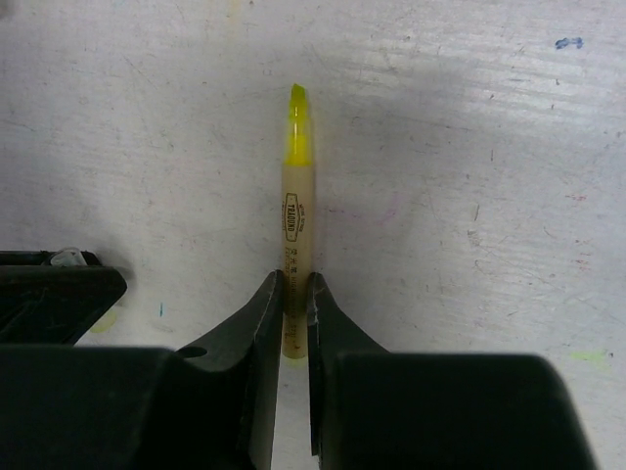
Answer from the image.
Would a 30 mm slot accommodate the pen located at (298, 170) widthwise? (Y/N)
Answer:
Y
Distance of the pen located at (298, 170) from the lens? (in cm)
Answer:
13.0 cm
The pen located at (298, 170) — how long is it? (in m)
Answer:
0.101 m
